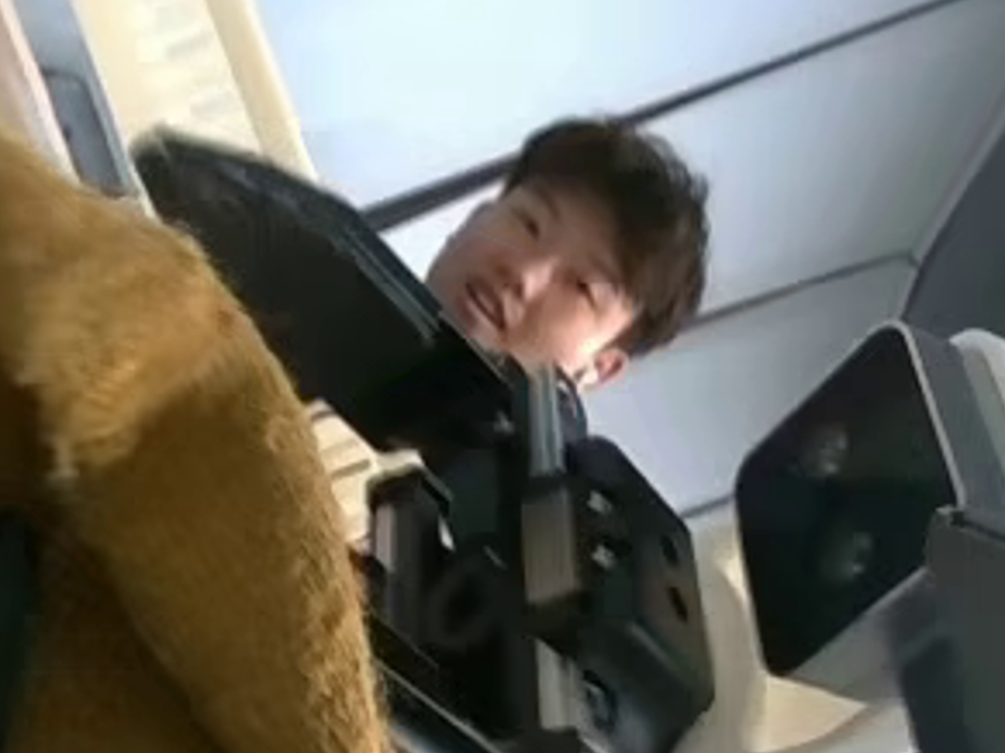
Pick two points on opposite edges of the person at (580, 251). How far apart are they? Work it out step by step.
Physical size: about 15.9 cm
Edge pixels: (502, 188), (677, 329)
Size in the image = sqrt((677 - 502)^2 + (329 - 188)^2) = 225 px
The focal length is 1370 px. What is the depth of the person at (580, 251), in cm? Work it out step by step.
Distance = focal length * physical size / size in the image = 1370 * 15.9 / 225 = 96.8 cm
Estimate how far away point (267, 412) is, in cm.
10.0
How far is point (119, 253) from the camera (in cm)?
9.4
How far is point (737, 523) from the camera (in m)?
0.203
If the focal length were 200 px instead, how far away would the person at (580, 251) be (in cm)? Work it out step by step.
Distance = focal length * physical size / size in the image = 200 * 15.9 / 225 = 14.1 cm
